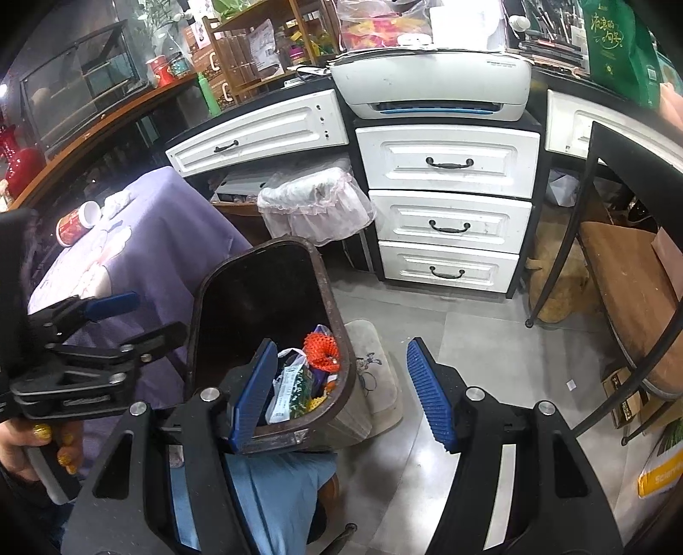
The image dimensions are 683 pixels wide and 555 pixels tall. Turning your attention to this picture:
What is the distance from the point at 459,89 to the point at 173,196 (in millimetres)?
524

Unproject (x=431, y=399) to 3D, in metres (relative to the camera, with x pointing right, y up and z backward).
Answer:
(0.032, -0.045, -0.084)

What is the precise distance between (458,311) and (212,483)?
89.3 cm

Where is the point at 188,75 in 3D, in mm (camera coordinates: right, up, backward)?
(-703, 912, -777)

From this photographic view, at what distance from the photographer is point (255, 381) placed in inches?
3.43

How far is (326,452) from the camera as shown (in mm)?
407

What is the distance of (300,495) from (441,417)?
31.0 centimetres

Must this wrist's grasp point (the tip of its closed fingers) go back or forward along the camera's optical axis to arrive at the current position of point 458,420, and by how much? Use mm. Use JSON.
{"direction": "back", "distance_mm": 63}

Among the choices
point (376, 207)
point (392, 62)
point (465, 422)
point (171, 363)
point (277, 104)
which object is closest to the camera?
point (465, 422)

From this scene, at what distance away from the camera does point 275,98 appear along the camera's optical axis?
0.547m

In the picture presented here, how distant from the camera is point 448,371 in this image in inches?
3.51

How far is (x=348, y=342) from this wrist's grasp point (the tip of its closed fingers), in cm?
14.0

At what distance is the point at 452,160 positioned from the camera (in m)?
0.518

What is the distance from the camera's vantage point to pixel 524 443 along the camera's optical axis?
2.18 inches

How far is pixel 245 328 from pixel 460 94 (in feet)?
2.020

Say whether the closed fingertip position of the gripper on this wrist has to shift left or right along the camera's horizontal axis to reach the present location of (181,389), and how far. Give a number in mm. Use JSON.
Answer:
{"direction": "left", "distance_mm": 193}

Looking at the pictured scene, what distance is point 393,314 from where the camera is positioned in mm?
885

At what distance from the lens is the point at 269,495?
21.8cm

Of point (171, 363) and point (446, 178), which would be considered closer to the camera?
point (171, 363)

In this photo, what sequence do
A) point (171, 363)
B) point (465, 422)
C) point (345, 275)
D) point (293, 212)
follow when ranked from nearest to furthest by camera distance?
1. point (465, 422)
2. point (171, 363)
3. point (293, 212)
4. point (345, 275)

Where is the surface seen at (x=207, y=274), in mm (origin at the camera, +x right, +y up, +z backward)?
(-224, 1, -397)

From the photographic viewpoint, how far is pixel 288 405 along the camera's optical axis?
15.24 inches

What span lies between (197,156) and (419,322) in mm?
979

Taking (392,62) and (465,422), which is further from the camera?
(392,62)

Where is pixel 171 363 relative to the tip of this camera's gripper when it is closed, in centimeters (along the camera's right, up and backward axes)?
(-22.1, -7.7, -14.4)

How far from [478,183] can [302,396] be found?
0.587 meters

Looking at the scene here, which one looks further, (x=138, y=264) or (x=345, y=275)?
(x=345, y=275)
